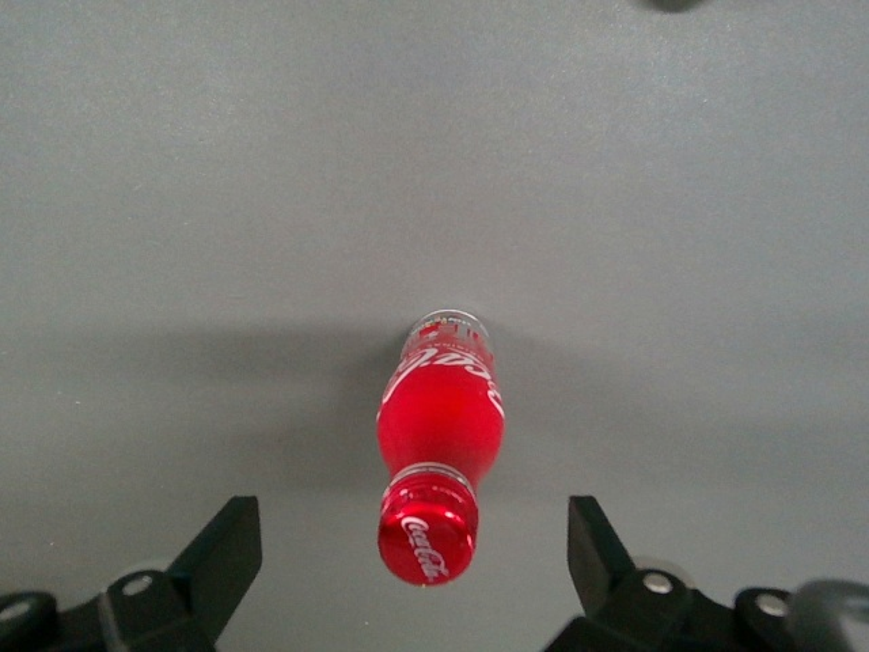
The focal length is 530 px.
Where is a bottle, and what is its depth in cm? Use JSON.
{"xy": [441, 410], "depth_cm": 17.2}
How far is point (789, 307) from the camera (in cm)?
30.7
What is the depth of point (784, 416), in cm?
32.2
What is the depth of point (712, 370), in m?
0.316
